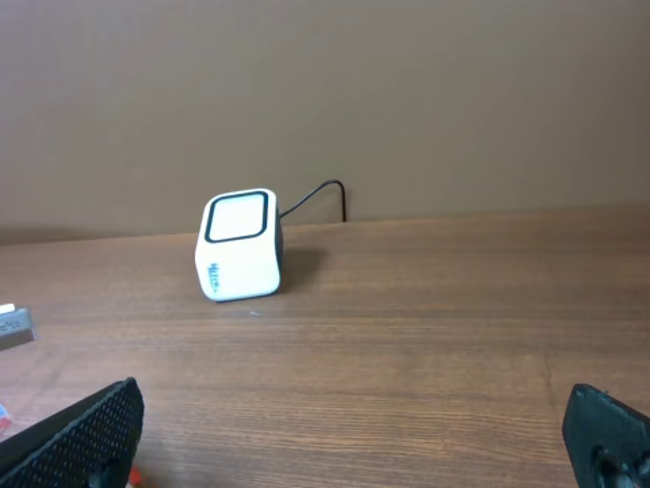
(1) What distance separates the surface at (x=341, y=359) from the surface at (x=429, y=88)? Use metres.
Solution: approx. 0.350m
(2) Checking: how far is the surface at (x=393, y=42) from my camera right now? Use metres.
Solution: approx. 0.520m
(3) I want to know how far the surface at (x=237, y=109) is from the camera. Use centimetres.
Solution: approx. 60.3cm
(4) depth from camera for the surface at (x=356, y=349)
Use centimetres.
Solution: approx. 39.1cm
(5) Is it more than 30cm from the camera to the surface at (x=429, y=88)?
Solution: yes
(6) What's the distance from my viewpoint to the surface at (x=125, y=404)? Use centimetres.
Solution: approx. 9.0cm
